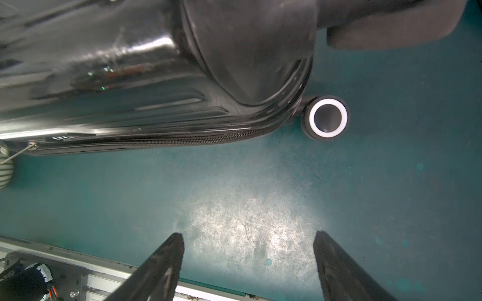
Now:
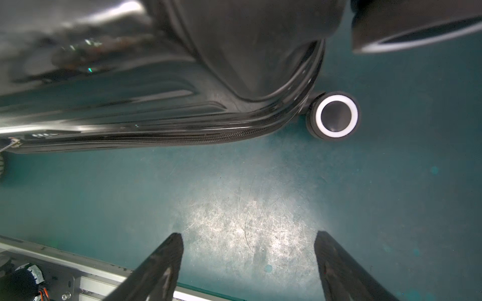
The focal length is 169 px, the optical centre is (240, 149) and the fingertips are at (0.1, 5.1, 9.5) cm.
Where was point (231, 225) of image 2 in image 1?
[233, 221]
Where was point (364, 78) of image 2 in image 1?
[354, 82]
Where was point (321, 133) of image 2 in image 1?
[314, 133]
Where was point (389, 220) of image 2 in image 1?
[380, 214]
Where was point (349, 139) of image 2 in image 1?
[340, 138]
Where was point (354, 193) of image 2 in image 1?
[347, 189]
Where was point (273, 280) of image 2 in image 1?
[272, 273]
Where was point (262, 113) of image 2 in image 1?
[260, 116]
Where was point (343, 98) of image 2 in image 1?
[334, 102]
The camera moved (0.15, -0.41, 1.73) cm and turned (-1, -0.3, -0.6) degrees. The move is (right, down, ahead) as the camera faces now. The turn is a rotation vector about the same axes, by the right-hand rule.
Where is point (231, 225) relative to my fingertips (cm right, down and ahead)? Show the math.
In image 1: (233, 221)
Lens distortion: small
Without the rotation = (233, 221) rotated by (1, 0.3, 0.6) degrees = (233, 217)
Shift in y = 217 - 225 = -8 px, too small to triangulate
Estimated depth ≈ 27.0 cm
Right of the camera ≈ -1.4 cm
Down from the camera ≈ 11.3 cm
Offset = (right, down, depth) - fingertips = (-1.4, 11.3, 27.0) - (0.1, 5.1, 9.5) = (-1.5, 6.2, 17.5) cm
Would the fingertips close on that exact spot? no
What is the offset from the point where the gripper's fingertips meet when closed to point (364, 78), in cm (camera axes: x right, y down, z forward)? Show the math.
In image 1: (354, 82)
Lens distortion: small
Without the rotation = (354, 82) rotated by (1, 0.3, 0.6) degrees = (357, 80)
Shift in x = 357 - 364 = -7 px, too small to triangulate
Estimated depth ≈ 23.8 cm
Right of the camera ≈ 17.5 cm
Down from the camera ≈ -9.3 cm
Offset = (right, down, depth) - fingertips = (17.5, -9.3, 23.8) - (0.1, 5.1, 9.5) = (17.4, -14.4, 14.3) cm
Would the fingertips close on that exact spot? no
